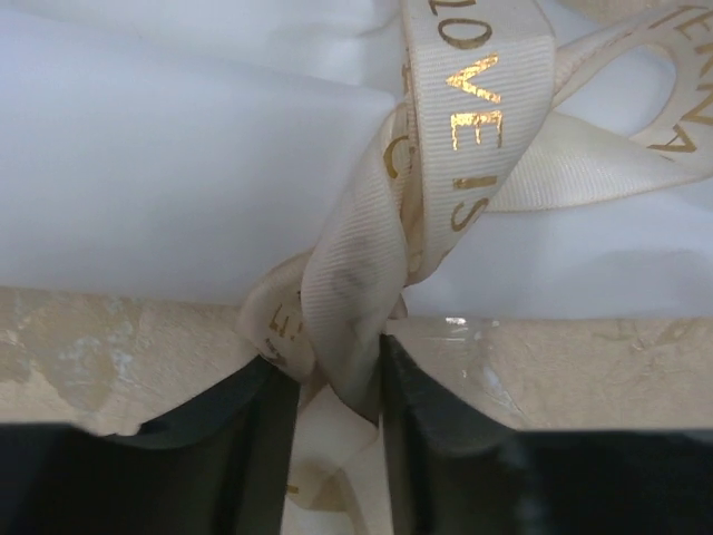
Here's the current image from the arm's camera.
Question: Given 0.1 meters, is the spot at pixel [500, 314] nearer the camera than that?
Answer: No.

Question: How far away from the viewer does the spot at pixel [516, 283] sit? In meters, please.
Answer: Estimated at 0.15 meters.

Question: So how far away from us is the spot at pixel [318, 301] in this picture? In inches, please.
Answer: Maybe 4 inches.

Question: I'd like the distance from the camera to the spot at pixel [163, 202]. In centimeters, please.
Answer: Roughly 14 centimeters from the viewpoint.

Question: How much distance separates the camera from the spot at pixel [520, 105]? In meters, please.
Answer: It's roughly 0.10 meters from the lens.

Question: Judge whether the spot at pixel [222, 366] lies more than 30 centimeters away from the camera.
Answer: No.

